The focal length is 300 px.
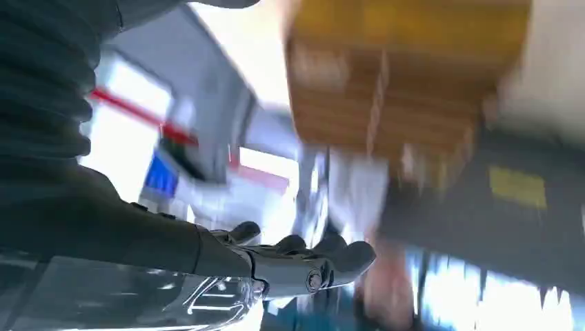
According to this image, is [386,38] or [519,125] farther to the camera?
[519,125]

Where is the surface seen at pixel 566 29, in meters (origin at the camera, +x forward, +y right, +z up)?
(0.283, 0.261, 0.133)

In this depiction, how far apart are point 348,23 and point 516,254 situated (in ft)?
1.205

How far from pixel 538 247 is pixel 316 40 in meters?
0.395

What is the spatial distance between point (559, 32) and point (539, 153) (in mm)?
228

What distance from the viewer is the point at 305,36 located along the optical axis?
11.24 inches

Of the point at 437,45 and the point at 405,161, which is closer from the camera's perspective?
the point at 437,45

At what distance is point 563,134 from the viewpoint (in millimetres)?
462

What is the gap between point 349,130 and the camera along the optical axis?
15.33 inches

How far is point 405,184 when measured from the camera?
432mm

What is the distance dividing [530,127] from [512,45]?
0.314m

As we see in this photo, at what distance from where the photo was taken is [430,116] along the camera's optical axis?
322 millimetres

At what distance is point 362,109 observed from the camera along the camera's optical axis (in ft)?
1.151

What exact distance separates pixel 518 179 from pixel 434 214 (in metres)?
0.143

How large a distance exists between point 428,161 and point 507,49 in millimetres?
169

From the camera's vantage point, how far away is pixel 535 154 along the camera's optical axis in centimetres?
45.0

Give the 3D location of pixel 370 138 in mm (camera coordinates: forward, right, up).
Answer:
(384, 100, 39)

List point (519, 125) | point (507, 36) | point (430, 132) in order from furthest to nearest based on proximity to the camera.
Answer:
1. point (519, 125)
2. point (430, 132)
3. point (507, 36)

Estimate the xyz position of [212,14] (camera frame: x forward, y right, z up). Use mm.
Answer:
(440, -118, 228)

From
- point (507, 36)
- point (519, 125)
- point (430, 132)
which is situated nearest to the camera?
point (507, 36)

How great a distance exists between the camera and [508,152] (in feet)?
1.488

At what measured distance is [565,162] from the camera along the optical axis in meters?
0.443

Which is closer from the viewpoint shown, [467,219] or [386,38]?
[386,38]
